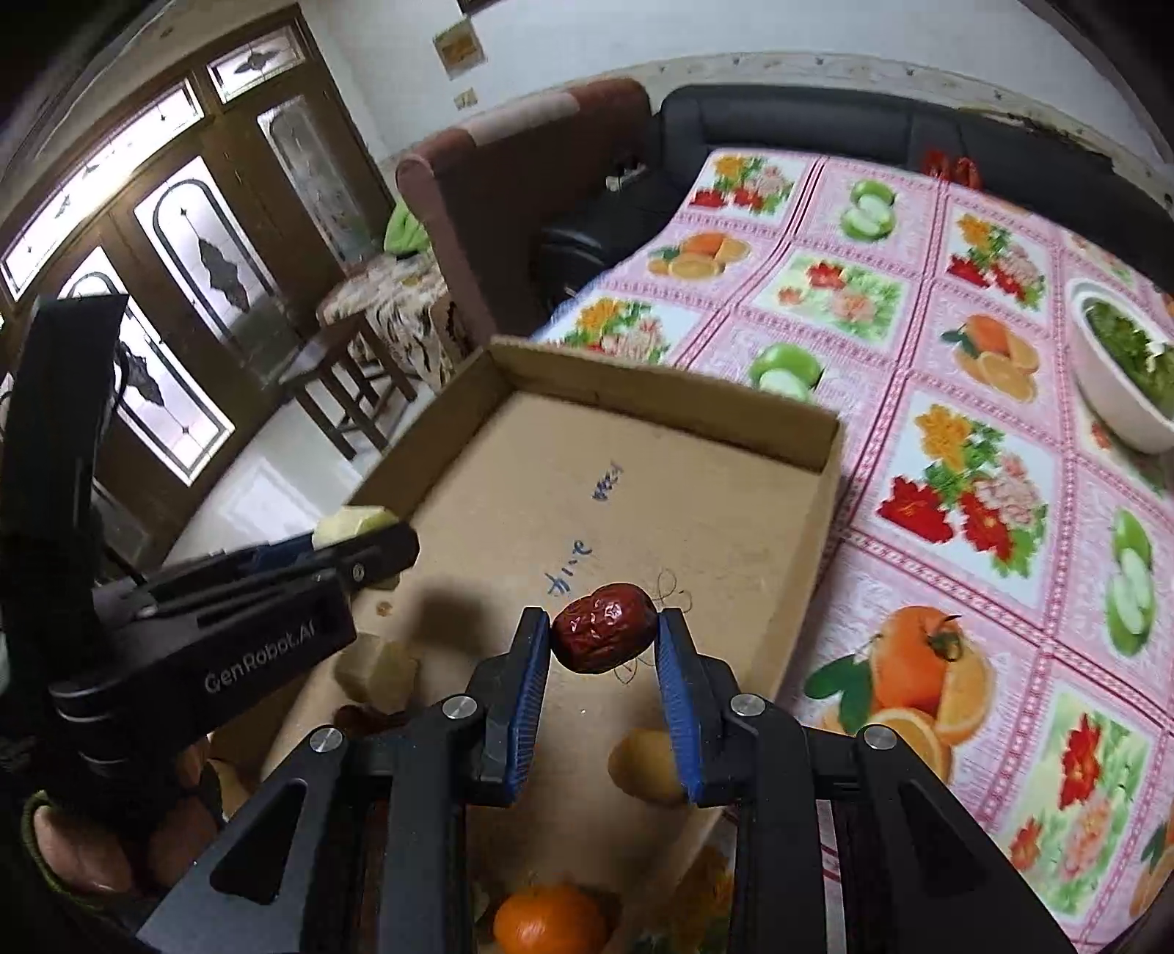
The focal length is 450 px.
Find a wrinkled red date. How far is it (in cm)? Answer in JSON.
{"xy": [601, 630], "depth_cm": 11.8}
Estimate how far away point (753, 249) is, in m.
0.32
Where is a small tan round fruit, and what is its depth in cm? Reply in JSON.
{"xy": [642, 766], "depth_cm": 12.8}
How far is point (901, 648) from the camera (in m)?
0.14
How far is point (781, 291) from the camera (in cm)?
28.0
